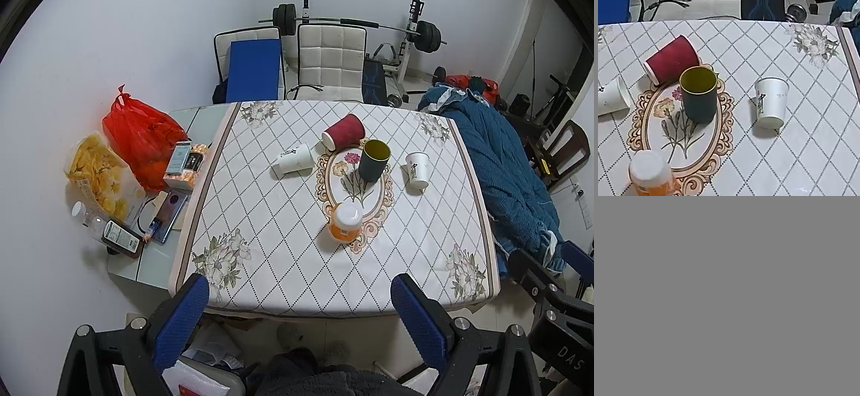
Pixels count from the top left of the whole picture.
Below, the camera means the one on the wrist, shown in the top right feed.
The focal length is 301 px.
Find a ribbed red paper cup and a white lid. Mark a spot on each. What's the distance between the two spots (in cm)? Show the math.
Ribbed red paper cup: pixel (670, 64), depth ≈ 65.6 cm
White lid: pixel (650, 176), depth ≈ 47.5 cm
Offset in the image plane ≈ 22.2 cm
Depth offset = 65.6 − 47.5 = 18.1 cm
Distance = √(offset in the image plane² + depth offset²) = √(22.2² + 18.1²) = 28.6 cm
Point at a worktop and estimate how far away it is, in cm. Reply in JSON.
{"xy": [814, 190], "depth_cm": 55.1}
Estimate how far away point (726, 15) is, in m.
1.34
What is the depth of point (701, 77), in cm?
58.6
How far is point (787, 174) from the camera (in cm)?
57.1
